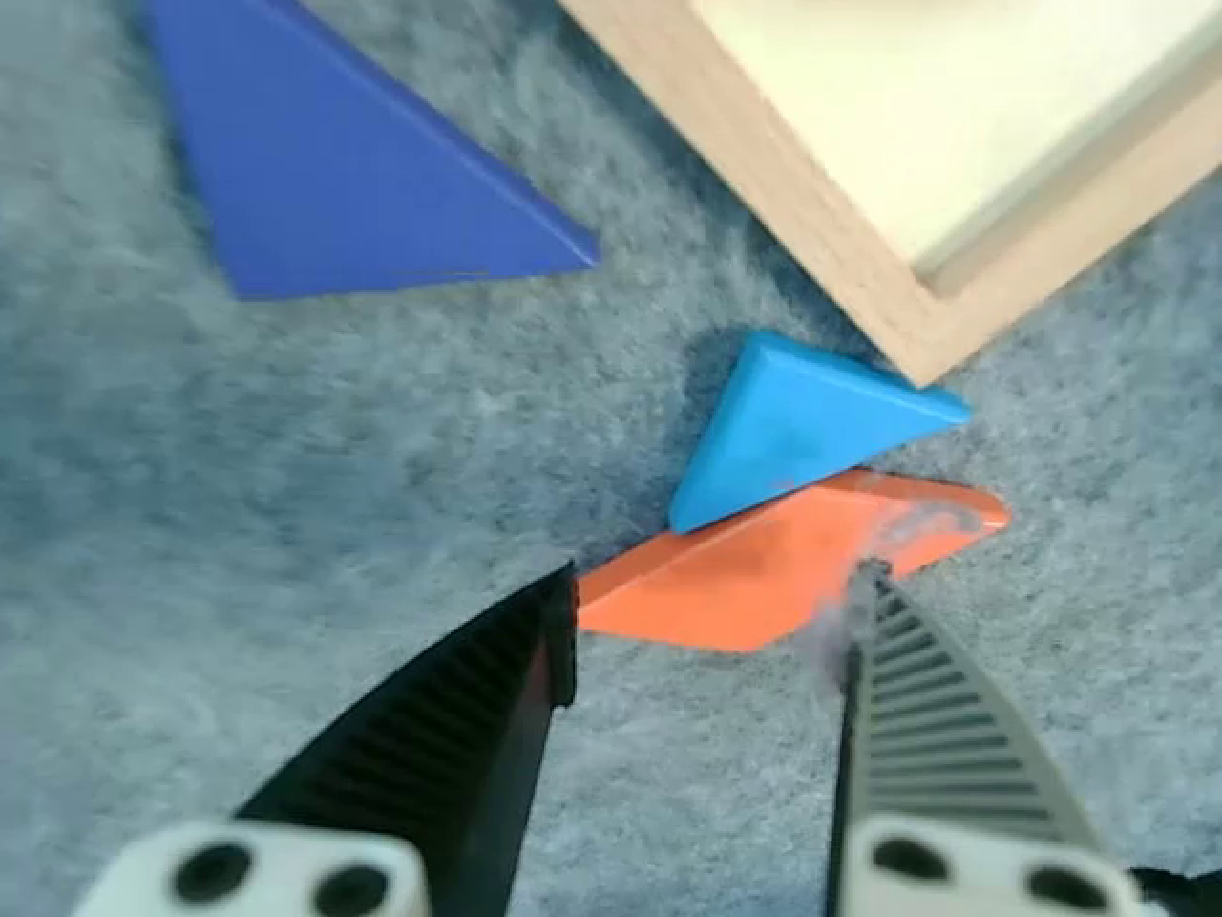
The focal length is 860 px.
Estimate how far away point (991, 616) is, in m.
0.162
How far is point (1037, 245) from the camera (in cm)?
11.3
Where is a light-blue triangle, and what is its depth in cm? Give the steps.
Location: (804, 421)
Endpoints: (765, 333), (823, 478)
Size in pixels = sqrt((823 - 765)**2 + (478 - 333)**2) = 156 px
Real size ~ 2.5 cm
Distance from the camera = focal length * real size / size in pixels = 860 * 2.5 / 156 = 13.8 cm
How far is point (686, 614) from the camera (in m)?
0.145
